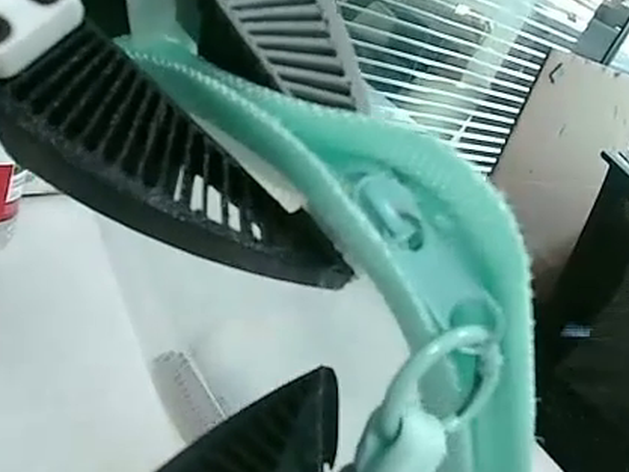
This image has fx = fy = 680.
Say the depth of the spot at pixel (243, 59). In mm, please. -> 149 millimetres
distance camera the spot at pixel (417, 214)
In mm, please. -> 130 millimetres
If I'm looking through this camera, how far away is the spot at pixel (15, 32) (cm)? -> 13 centimetres
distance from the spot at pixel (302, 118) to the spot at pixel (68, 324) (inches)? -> 17 inches
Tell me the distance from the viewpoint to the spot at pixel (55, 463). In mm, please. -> 415 millimetres
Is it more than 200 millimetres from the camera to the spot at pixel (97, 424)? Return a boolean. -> true
